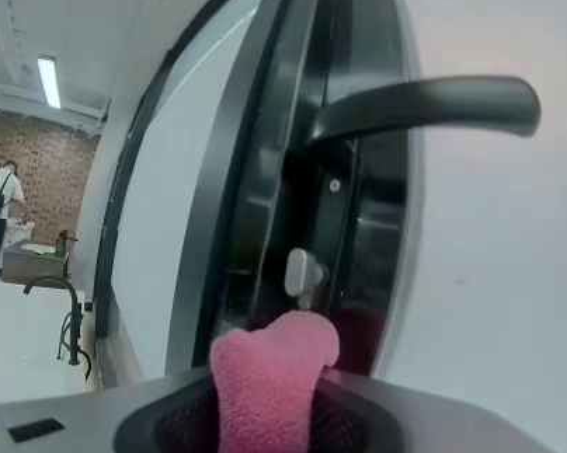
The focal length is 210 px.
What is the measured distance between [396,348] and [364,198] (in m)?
0.100

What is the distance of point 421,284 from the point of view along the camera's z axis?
0.117 metres

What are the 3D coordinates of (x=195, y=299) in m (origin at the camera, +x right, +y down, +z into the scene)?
(-0.072, 0.059, 0.157)

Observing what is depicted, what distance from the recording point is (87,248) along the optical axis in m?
1.632

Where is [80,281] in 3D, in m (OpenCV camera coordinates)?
(-2.095, 0.505, 1.574)

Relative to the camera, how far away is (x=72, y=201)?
7.279ft

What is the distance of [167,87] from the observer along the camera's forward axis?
1.308 meters

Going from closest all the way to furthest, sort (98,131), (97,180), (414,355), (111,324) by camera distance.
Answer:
1. (414,355)
2. (111,324)
3. (97,180)
4. (98,131)

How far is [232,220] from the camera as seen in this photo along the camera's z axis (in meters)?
0.165

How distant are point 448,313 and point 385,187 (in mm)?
87

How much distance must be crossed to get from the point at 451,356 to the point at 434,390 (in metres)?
0.023

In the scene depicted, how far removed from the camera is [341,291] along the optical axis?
0.131 meters

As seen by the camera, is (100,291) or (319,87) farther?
(100,291)

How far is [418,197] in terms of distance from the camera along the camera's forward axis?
129mm

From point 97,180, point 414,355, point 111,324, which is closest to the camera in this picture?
point 414,355

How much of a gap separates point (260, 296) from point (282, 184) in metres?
0.079

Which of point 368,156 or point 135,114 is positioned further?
point 135,114

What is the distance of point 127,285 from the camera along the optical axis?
2.589ft

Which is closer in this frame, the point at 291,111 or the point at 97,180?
the point at 291,111

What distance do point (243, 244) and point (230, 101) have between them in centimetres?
14.5

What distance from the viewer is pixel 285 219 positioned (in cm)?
14.8

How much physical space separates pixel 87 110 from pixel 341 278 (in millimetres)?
3734

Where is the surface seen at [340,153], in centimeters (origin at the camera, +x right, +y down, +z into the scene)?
(4.0, -5.1, 14.5)
